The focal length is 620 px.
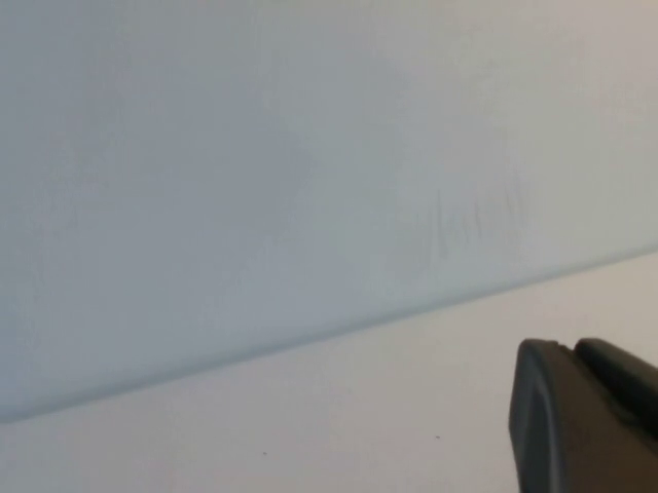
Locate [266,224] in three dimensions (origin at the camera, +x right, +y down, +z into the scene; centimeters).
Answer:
(-5.8, -3.2, 64.4)

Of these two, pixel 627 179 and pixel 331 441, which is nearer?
pixel 331 441

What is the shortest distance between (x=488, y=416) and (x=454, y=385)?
5.5 cm

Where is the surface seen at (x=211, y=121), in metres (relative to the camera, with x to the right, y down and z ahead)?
(-0.105, -0.126, 0.591)

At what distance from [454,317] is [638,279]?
0.225m

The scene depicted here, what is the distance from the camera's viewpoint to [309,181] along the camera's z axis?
641 mm

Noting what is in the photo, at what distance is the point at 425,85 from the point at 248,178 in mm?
204

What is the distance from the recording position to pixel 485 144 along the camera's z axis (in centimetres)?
68.4

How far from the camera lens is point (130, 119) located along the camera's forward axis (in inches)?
22.43

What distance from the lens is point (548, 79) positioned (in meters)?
0.679

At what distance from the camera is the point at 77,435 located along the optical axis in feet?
2.069

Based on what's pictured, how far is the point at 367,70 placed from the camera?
0.616m

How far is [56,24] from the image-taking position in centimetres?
52.5

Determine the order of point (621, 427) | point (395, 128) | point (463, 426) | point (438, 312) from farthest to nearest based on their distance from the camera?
point (438, 312), point (395, 128), point (463, 426), point (621, 427)

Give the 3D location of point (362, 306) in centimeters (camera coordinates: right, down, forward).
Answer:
(4.6, 5.9, 71.2)

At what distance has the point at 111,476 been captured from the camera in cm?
55.9

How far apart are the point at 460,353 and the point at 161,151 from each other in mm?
365

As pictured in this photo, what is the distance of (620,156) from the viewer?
0.741 m

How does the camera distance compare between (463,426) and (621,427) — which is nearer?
(621,427)

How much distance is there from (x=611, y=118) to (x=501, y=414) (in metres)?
0.383

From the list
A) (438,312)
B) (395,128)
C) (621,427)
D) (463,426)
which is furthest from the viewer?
(438,312)

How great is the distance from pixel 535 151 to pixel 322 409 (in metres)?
0.373

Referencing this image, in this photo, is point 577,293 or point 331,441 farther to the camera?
point 577,293
